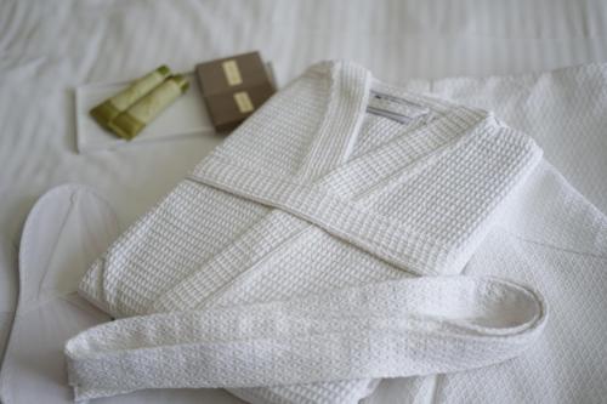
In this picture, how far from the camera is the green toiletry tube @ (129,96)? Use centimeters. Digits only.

90.2

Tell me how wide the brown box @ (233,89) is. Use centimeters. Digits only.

7.9

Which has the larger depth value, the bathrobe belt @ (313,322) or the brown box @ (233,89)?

brown box

